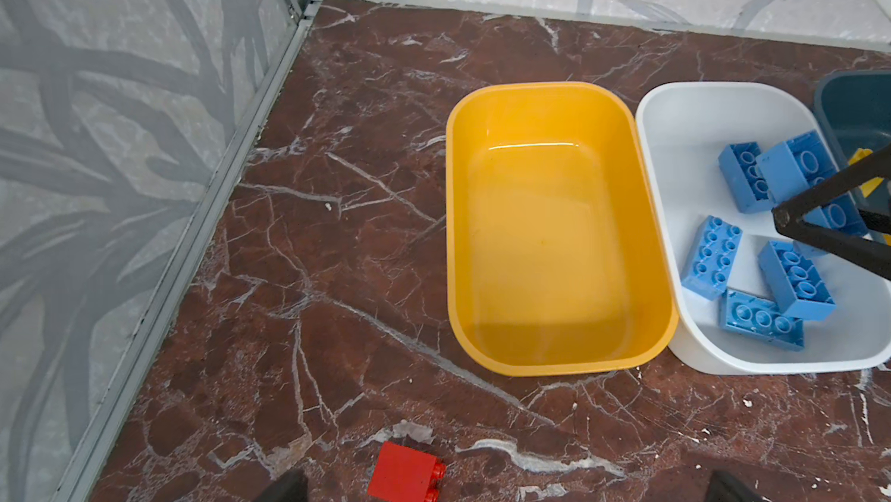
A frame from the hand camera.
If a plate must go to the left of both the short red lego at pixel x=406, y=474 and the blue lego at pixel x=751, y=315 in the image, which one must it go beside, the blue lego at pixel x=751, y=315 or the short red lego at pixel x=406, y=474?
The short red lego
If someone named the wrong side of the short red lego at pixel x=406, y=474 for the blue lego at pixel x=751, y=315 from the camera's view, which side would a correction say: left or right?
Right
